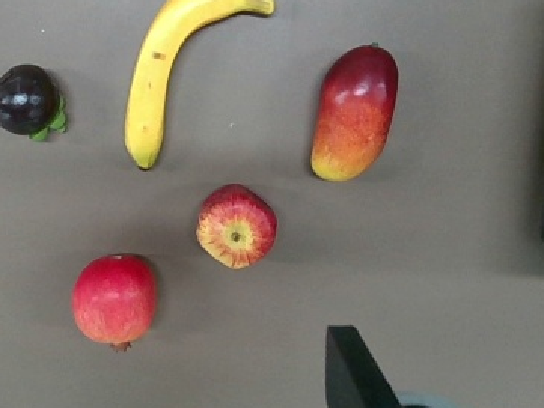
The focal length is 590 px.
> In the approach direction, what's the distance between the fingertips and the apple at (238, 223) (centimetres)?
32.9 cm along the approach axis.
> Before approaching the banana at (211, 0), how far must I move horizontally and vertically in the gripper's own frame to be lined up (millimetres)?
Shift 24 mm to the right and 134 mm up.
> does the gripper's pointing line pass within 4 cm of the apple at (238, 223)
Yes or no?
No.
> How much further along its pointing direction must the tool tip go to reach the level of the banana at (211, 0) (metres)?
About 0.343 m.
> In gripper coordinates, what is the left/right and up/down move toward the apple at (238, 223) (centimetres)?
The sideways and vertical offset from the gripper's axis to the apple at (238, 223) is 4.7 cm to the right and 5.4 cm down.
